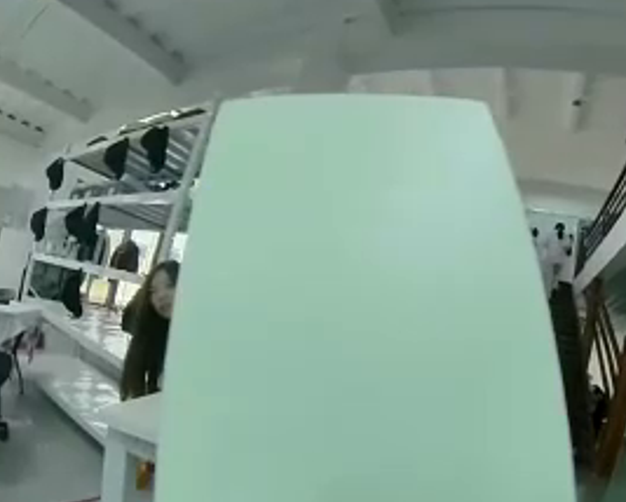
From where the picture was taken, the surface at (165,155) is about 6 feet away.
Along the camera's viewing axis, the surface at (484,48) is 6 feet out.
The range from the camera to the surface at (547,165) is 22 feet.
